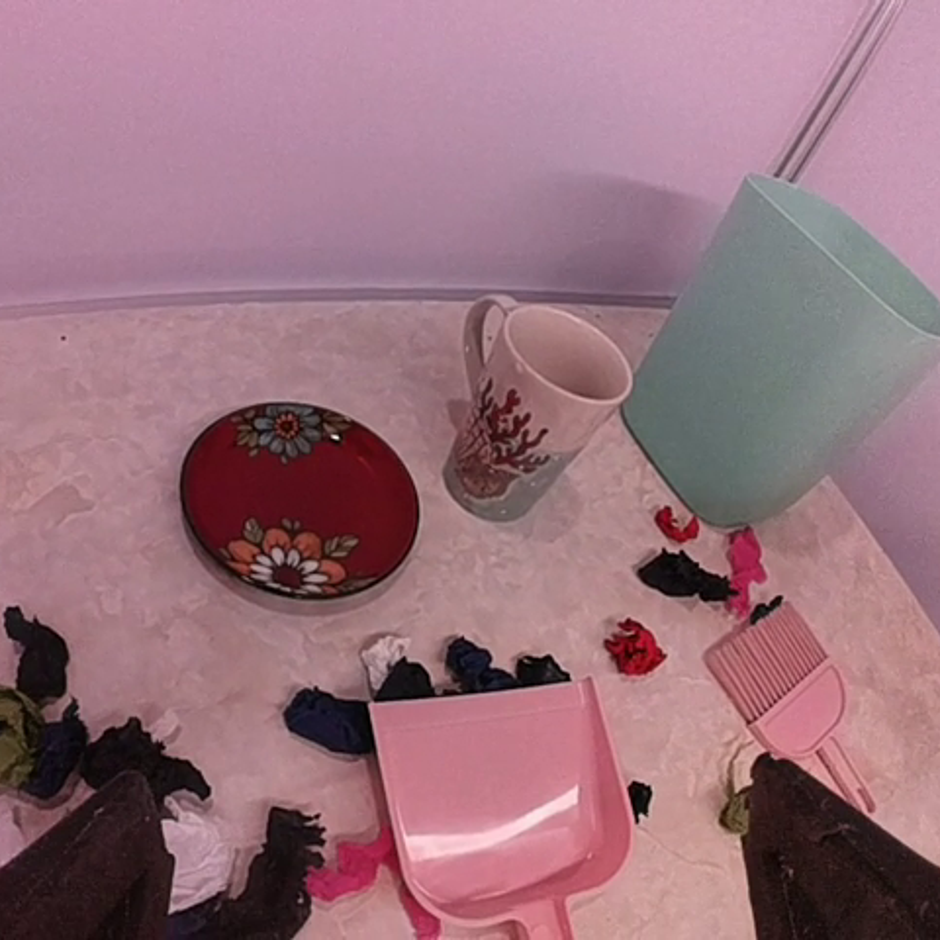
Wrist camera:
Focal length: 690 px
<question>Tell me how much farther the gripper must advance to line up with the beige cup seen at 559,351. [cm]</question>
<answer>Roughly 40.4 centimetres</answer>
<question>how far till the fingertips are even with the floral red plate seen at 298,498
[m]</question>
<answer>Roughly 0.338 metres</answer>
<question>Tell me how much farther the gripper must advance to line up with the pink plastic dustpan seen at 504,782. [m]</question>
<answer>Roughly 0.183 metres</answer>
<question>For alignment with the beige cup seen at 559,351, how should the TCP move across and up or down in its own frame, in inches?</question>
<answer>Right: 3.1 inches / down: 1.9 inches</answer>
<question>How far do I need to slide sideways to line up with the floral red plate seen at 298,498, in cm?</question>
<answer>Left: 9.8 centimetres</answer>
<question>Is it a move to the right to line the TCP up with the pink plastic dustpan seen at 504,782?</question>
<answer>Yes</answer>
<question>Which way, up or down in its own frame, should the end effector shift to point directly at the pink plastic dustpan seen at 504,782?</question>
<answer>Down</answer>
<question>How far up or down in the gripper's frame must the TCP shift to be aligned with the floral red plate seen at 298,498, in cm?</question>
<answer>Down: 12.9 centimetres</answer>
